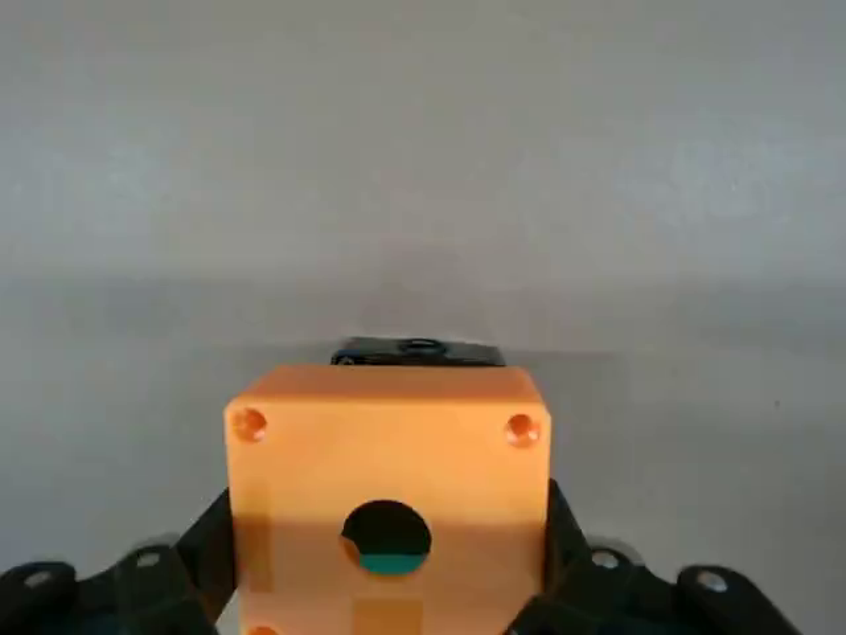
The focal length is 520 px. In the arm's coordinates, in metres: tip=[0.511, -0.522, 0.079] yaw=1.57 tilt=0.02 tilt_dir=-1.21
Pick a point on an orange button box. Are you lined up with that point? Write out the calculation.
Orange button box: at (386, 498)
Where the gripper would land: (398, 491)
Error right in the picture ≈ 0.001 m
Error up in the picture ≈ 0.015 m
Picture right, in the arm's axes = (cos(yaw), sin(yaw)) = (cos(1.57), sin(1.57)) = (0.001, 1.000)
Picture up, in the arm's axes = (-sin(yaw), cos(yaw)) = (-1.000, 0.001)
Move = error right × picture right + error up × picture up = 0.001 × (0.001, 1.000) + 0.015 × (-1.000, 0.001) = (-0.015, 0.001) m
Target = tip + move = (0.511, -0.522) + (-0.015, 0.001) = (0.496, -0.521) m
Length of the move = √((-0.015)² + 0.001²) = 0.015 m
Lined up (within 0.02 m)? 0.015 < 0.02, so yes
